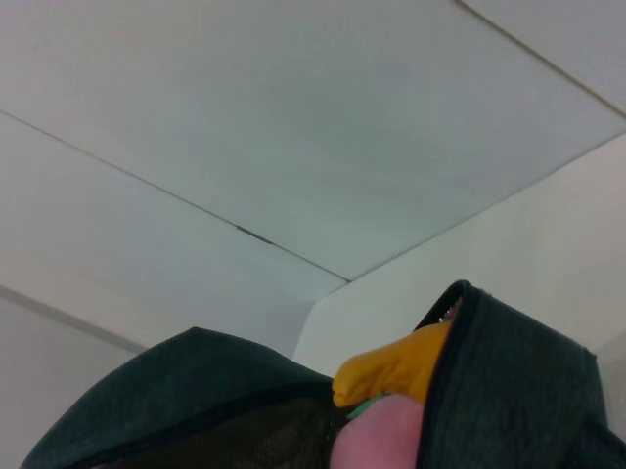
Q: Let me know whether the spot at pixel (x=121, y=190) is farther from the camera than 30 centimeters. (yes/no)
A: Yes
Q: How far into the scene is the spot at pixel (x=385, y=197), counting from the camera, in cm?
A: Its depth is about 48.4 centimeters.
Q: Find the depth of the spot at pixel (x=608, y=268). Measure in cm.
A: That's 33.1 centimeters.
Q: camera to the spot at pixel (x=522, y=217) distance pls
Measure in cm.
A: Somewhere near 41.9 centimeters.
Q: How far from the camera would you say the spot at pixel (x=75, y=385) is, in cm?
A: I'd estimate 120.4 centimeters.
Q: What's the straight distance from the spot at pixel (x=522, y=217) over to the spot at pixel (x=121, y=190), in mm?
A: 390 millimeters
